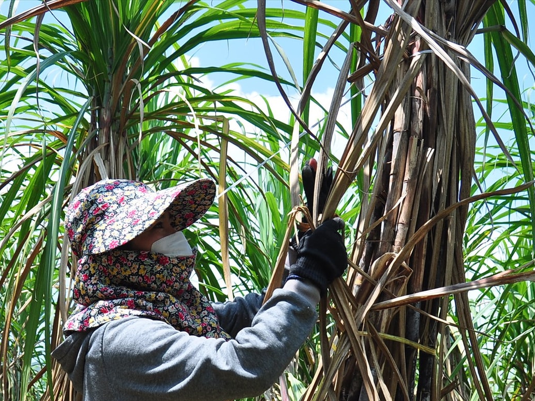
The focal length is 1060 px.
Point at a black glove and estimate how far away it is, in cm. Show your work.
Location: (309, 198)
Edges: (288, 266), (316, 159)
Size in the image = √((316 - 288)² + (266 - 159)²) = 111 px
Real size ≈ 21.2 cm
Distance = focal length · real size / size in the image = 1060 · 21.2 / 111 = 202.5 cm
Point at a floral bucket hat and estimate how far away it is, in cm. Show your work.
Location: (131, 211)
Edges: (65, 224), (212, 193)
Size in the image = √((212 - 65)² + (224 - 193)²) = 150 px
Real size ≈ 34.0 cm
Distance = focal length · real size / size in the image = 1060 · 34.0 / 150 = 240.3 cm
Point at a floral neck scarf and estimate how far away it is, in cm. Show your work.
Location: (140, 293)
Edges: (73, 283), (208, 303)
Size in the image = √((208 - 73)² + (303 - 283)²) = 136 px
Real size ≈ 30.4 cm
Distance = focal length · real size / size in the image = 1060 · 30.4 / 136 = 236.9 cm
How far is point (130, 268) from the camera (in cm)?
233.6
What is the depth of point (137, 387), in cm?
222.3
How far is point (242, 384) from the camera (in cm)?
212.9
